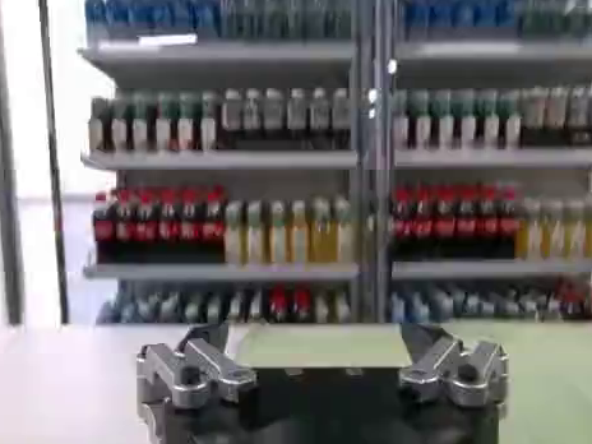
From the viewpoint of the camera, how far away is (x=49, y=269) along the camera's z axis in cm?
200.3

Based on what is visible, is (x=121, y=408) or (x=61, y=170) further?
(x=61, y=170)

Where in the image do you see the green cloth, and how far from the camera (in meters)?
(545,382), 0.486 meters

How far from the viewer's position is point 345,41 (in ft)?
4.55

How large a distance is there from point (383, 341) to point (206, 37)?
46.25 inches

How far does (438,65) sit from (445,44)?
0.236 ft

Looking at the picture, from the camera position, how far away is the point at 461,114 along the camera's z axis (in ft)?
4.60

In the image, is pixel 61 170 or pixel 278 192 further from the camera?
pixel 61 170

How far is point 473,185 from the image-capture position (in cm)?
157.2

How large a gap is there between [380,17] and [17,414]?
4.342ft

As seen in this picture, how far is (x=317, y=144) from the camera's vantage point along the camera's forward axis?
1412 millimetres

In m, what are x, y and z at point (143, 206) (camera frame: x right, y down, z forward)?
(-0.496, -0.052, 1.360)

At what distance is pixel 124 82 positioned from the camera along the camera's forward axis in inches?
63.25

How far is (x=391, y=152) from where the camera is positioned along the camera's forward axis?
1.34 metres

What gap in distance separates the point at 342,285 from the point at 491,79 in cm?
97.9

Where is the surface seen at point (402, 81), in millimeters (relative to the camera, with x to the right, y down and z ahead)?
(402, -533, 1599)

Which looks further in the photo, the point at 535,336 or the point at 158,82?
the point at 158,82

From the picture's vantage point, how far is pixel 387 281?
131.3 centimetres
